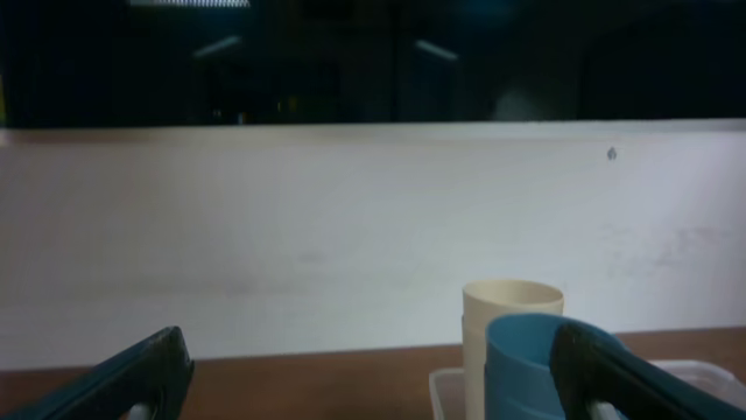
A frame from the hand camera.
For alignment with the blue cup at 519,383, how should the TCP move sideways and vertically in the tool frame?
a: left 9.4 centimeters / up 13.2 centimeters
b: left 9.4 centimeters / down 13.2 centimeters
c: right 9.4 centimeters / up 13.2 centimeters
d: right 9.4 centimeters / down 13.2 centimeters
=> d
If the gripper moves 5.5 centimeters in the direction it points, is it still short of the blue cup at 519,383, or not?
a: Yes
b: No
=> a
